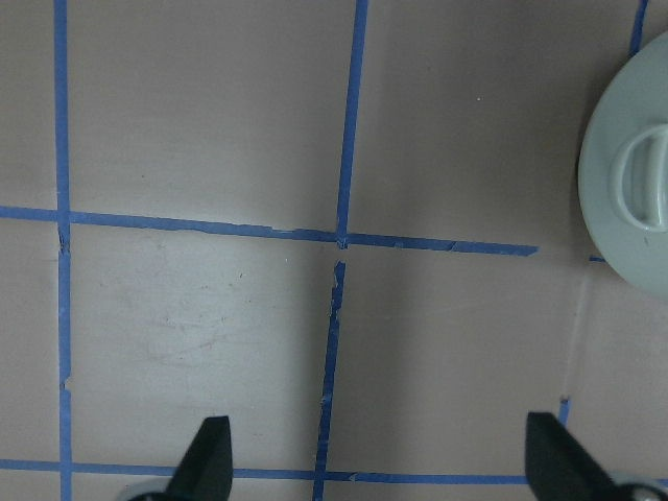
the lid lateral side vs the fingertips ... right
the lid forward distance from tips along the tool axis ... 0.174 m
Gripper-view vertical move to the lid ... up
